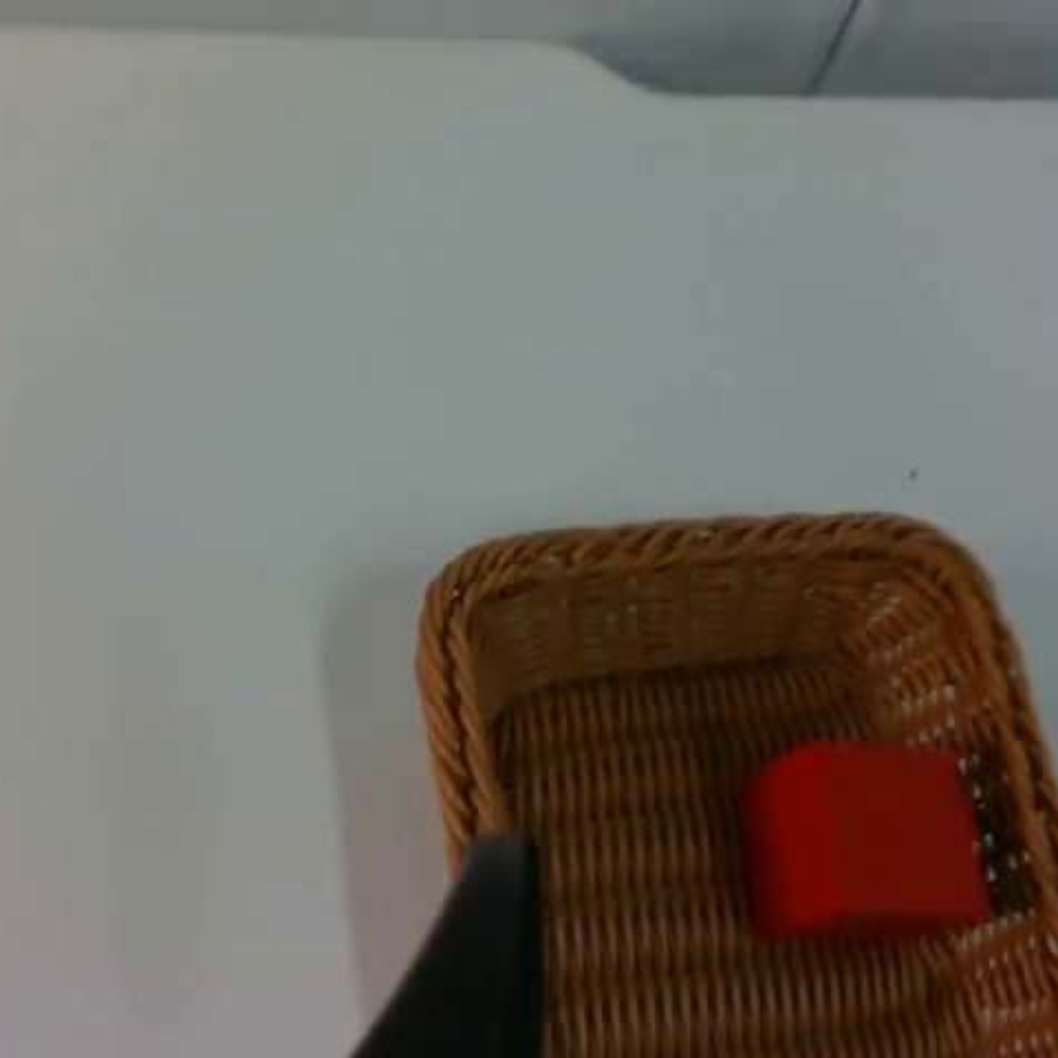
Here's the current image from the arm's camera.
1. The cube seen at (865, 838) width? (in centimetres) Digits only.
7.0
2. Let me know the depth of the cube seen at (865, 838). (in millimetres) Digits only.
399
